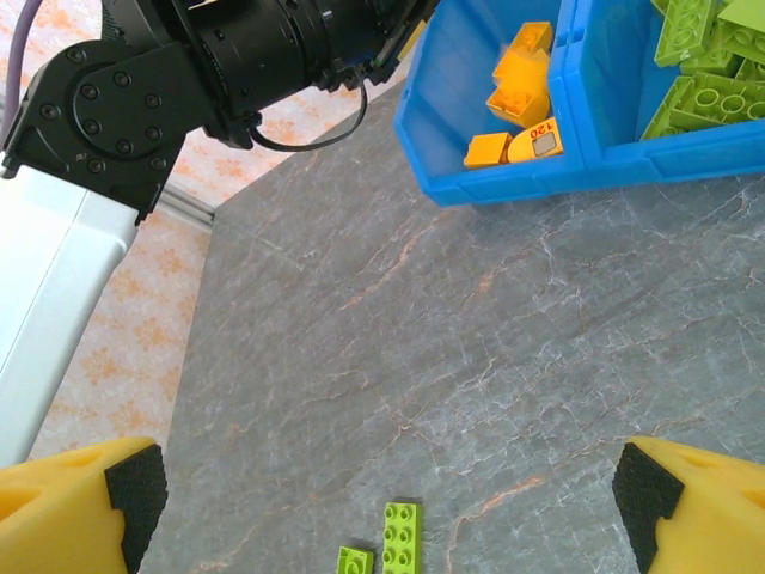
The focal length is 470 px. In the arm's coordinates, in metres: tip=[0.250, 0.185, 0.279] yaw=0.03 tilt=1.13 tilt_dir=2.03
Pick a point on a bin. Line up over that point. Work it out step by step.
Bin: pixel (610, 89)
Going straight down, the gripper lands at: (693, 513)
Offset right in the image ≈ 0.038 m (as if seen from straight overhead; perspective puts the point's pixel left of the landing spot)
Offset up in the image ≈ 0.271 m
Image right, in the arm's axes = (cos(yaw), sin(yaw)) = (cos(0.03), sin(0.03)) = (1.000, 0.030)
Image up, in the arm's axes = (-sin(yaw), cos(yaw)) = (-0.030, 1.000)
Move = offset right × image right + offset up × image up = 0.038 × (1.000, 0.030) + 0.271 × (-0.030, 1.000) = (0.030, 0.272) m
Goal = tip + move = (0.250, 0.185) + (0.030, 0.272) = (0.280, 0.457) m
Distance to move = √(0.030² + 0.272²) = 0.274 m
Lined up to begin with (within 0.02 m)? 0.274 ≥ 0.02, so no
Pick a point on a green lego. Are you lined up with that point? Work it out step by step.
Green lego: pixel (399, 538)
Going straight down, the gripper lands at: (693, 513)
Offset right in the image ≈ -0.206 m
Offset up in the image ≈ -0.011 m
Image right, in the arm's axes = (cos(yaw), sin(yaw)) = (cos(0.03), sin(0.03)) = (1.000, 0.030)
Image up, in the arm's axes = (-sin(yaw), cos(yaw)) = (-0.030, 1.000)
Move = offset right × image right + offset up × image up = -0.206 × (1.000, 0.030) + (-0.011) × (-0.030, 1.000) = (-0.206, -0.017) m
Goal = tip + move = (0.250, 0.185) + (-0.206, -0.017) = (0.044, 0.168) m
Distance to move = √((-0.206)² + (-0.017)²) = 0.207 m
Lined up (within 0.02 m)? 0.207 ≥ 0.02, so no
